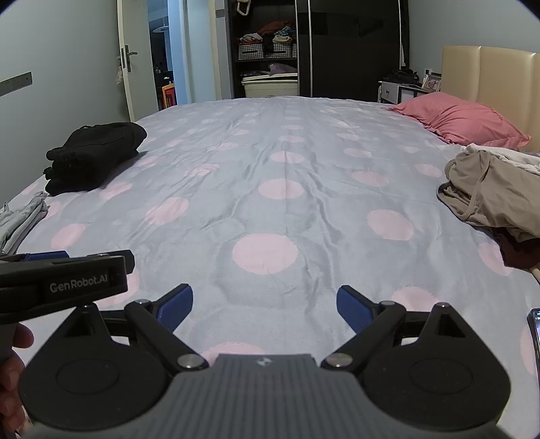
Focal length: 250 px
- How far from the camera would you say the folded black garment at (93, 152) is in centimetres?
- 41.5 cm
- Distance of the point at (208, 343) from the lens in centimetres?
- 19.0 cm
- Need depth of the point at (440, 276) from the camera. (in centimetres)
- 23.4 cm
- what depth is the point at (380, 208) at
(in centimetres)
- 35.1 cm
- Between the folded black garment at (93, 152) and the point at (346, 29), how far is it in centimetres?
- 241.7 cm
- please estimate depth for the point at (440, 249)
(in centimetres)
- 27.0 cm
